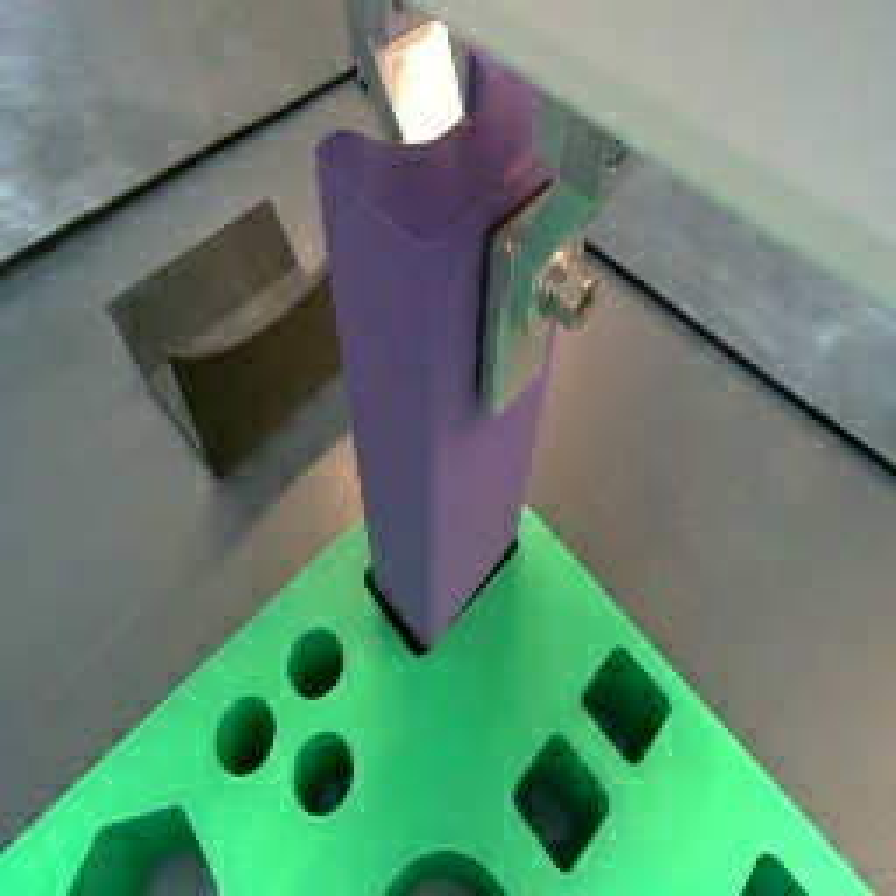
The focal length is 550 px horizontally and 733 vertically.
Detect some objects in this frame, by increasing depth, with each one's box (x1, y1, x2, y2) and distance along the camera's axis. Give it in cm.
green board with holes: [0, 514, 868, 896]; 20.3 cm
dark brown curved block: [108, 203, 340, 476]; 36.1 cm

